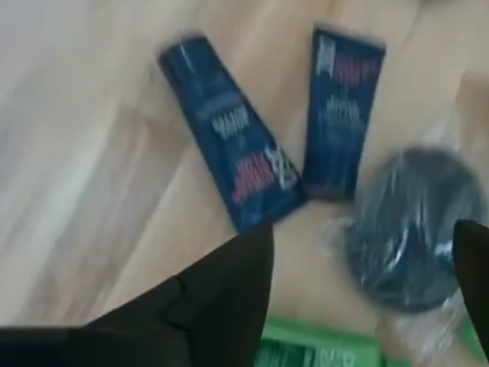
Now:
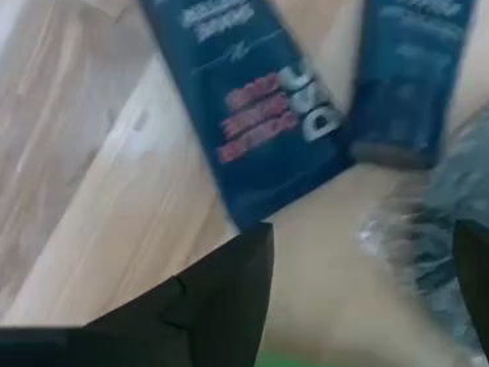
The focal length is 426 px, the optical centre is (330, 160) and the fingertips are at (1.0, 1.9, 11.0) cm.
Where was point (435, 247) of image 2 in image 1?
[361, 247]
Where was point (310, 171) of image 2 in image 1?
[283, 204]
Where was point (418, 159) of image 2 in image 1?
[344, 196]
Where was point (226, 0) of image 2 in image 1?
[233, 114]
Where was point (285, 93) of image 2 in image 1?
[267, 163]
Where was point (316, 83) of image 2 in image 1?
[284, 156]
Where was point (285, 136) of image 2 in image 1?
[268, 186]
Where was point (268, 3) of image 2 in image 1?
[256, 115]
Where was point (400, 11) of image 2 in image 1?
[329, 115]
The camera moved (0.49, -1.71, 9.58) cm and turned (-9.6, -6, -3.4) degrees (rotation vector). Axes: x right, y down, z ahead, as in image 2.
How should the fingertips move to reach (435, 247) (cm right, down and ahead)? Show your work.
Same point in image 1: (361, 247)
Lens distortion: small
Without the rotation = (361, 247) rotated by (9.6, 6, 3.4) degrees = (402, 178)
Parallax in y = 178 - 247 = -69 px
Pixels from centre = 178 - 160 = 18 px
Depth = (focal length * move down - pixels from centre * move ahead) / parallax = (426 * (-1.71) - 18 * 9.58) / (-69) = (-728.46 - 172.44) / (-69) = -900.9 / (-69) = 13.1 cm
Right of the camera = (x - centre x) * depth / focal length = (435 - 330) * 13.1 / 426 = 3.2 cm
Down from the camera = (y - centre y) * depth / focal length = (247 - 160) * 13.1 / 426 = 2.7 cm
From the fingertips = (right, down, depth) - fingertips = (3.2, 2.7, 13.1) - (1.0, 1.9, 11.0) = (2.2, 0.8, 2.1) cm
Between the fingers? no
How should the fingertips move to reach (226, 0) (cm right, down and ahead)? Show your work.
Same point in image 1: (233, 114)
Lens distortion: small
Without the rotation = (233, 114) rotated by (9.6, 6, 3.4) degrees = (282, 37)
Parallax in x = 282 - 226 = 56 px
Pixels from centre = 282 - 330 = -48 px
Depth = (focal length * move right - pixels from centre * move ahead) / parallax = (426 * 0.49 - (-48) * 9.58) / 56 = (208.74 - (-459.84)) / 56 = 668.58 / 56 = 11.9 cm
Right of the camera = (x - centre x) * depth / focal length = (226 - 330) * 11.9 / 426 = -2.9 cm
Down from the camera = (y - centre y) * depth / focal length = (0 - 160) * 11.9 / 426 = -4.5 cm
From the fingertips = (right, down, depth) - fingertips = (-2.9, -4.5, 11.9) - (1.0, 1.9, 11.0) = (-3.9, -6.4, 0.9) cm
Between the fingers? no
